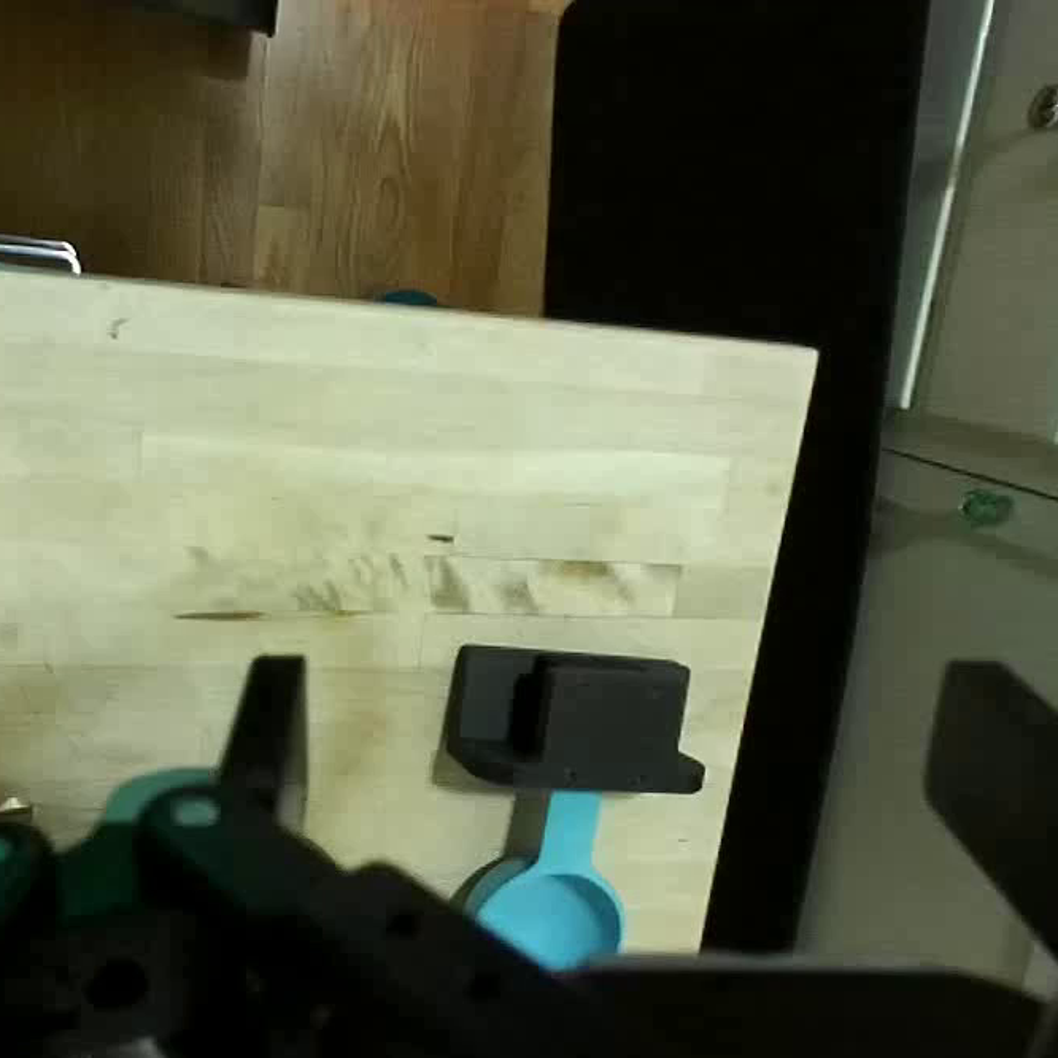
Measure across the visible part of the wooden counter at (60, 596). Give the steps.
Real size ≈ 19.8 cm
Endpoints: (38, 810), (93, 278)
Size in the image = √((93 - 38)² + (810 - 278)²) = 535 px
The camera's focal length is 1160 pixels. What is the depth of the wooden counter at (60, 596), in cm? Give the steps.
Depth = focal length × real size / size in the image = 1160 × 19.8 / 535 = 42.9 cm
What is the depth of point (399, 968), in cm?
8.6
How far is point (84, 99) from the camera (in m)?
1.189
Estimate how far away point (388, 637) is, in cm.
45.5
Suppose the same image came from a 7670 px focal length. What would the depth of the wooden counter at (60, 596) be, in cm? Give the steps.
Depth = focal length × real size / size in the image = 7670 × 19.8 / 535 = 283.9 cm
